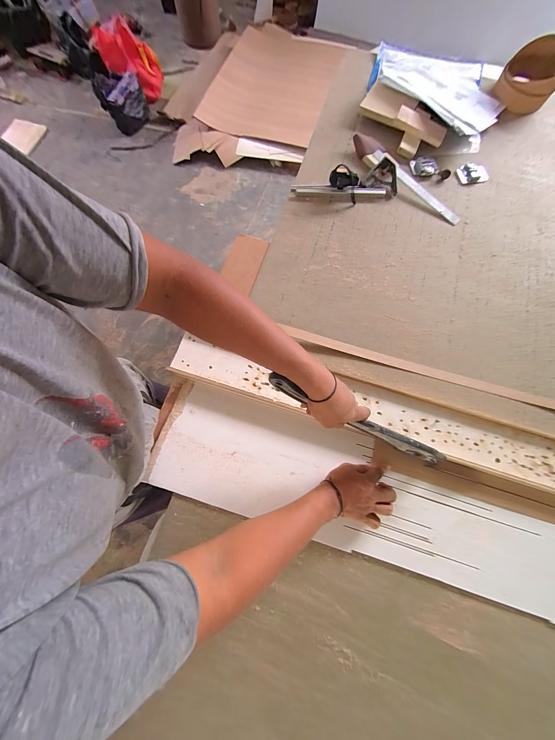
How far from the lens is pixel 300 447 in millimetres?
517

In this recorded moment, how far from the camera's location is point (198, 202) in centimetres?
175.1

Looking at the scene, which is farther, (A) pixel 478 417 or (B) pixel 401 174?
(B) pixel 401 174

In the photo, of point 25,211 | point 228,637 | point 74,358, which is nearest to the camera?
point 25,211

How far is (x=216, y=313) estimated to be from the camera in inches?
10.84

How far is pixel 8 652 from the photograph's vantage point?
0.143m

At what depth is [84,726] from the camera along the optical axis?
16.0 cm

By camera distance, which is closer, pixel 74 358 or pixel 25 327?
pixel 25 327

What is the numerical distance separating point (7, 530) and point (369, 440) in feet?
1.690

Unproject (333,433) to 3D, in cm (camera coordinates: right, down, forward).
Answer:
(11.7, 13.3, 53.0)

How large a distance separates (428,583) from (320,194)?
0.926 m

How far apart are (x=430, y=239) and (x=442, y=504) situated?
65.2 centimetres

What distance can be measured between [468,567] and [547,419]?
1.182ft

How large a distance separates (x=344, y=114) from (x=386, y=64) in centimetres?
26.1

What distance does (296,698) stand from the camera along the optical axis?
0.411 meters

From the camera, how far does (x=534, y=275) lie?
2.189 ft

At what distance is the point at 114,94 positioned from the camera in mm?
1800

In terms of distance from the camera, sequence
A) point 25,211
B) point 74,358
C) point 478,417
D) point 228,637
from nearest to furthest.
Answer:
1. point 25,211
2. point 74,358
3. point 228,637
4. point 478,417

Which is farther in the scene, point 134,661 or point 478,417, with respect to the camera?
point 478,417

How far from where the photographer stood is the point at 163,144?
6.252 ft

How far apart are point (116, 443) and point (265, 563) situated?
0.779 ft

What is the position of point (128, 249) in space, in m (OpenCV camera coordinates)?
(-0.136, -0.111, 0.232)

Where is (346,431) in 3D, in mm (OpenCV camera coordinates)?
(146, 129, 531)
